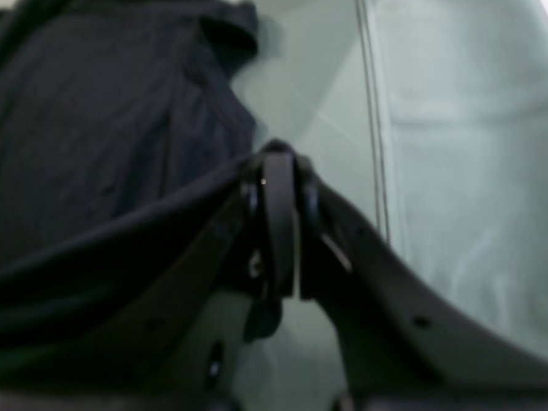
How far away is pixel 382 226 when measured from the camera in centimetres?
26.3

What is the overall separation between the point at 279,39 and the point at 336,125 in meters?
0.124

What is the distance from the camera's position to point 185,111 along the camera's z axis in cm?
34.1

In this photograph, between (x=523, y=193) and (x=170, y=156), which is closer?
(x=523, y=193)

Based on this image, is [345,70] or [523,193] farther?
[345,70]

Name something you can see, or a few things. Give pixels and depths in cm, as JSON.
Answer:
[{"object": "table", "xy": [482, 169], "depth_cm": 26.2}, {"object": "t-shirt", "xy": [50, 137], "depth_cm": 36.3}]

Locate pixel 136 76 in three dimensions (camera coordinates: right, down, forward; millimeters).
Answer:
(-148, -139, 372)

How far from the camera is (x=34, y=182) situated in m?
0.346

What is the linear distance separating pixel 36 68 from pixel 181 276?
1.499ft

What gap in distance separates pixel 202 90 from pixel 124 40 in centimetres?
13.1

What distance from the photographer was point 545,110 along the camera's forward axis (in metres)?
0.267

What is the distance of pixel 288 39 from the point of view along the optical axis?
1.150ft

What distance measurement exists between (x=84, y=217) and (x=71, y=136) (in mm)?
97

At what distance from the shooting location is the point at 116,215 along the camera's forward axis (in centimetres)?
31.4

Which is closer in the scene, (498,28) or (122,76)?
(498,28)

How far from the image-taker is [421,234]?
255 mm

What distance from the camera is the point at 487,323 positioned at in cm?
22.4

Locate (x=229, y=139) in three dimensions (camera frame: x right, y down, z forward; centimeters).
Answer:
(-4.1, -6.2, 32.0)
